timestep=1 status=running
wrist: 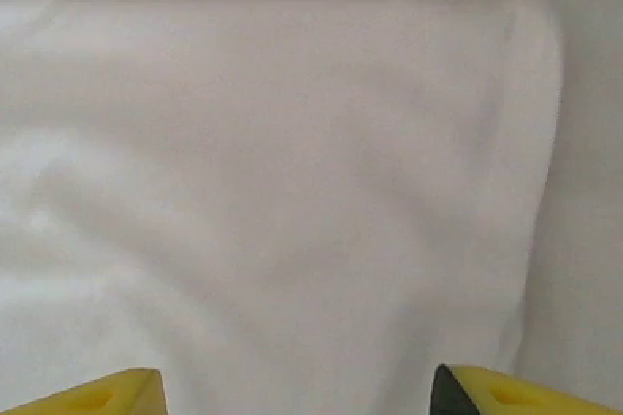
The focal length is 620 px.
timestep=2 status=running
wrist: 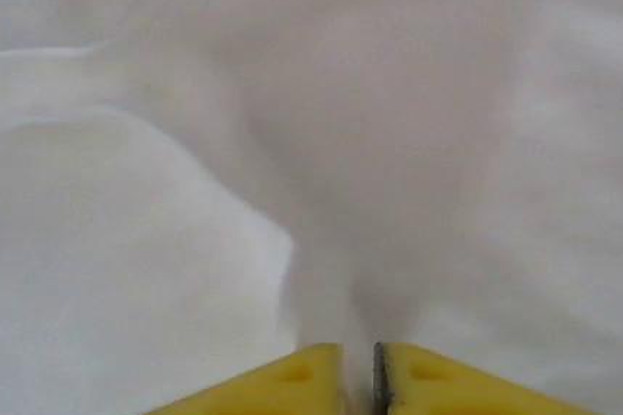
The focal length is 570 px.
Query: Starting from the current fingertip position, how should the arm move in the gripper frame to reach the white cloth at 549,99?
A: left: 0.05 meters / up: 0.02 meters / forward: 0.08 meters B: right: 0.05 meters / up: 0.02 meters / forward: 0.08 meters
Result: B
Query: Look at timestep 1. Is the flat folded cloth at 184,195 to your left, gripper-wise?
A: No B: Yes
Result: B
